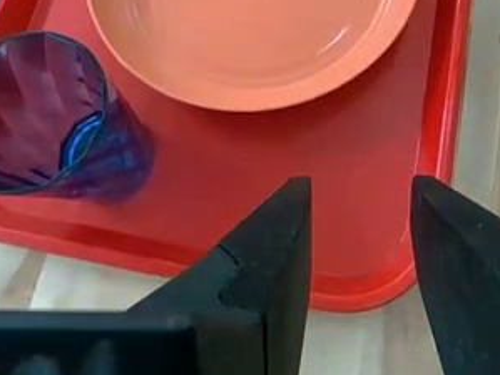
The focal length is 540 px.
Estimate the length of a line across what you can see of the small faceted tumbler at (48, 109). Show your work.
True span: about 8.6 cm
Opposite edges: (44, 195), (52, 34)
Apparent span = sqrt((52 - 44)^2 + (195 - 34)^2) = 161 px
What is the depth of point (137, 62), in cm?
37.8
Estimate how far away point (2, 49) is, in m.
0.29
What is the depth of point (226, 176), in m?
0.38
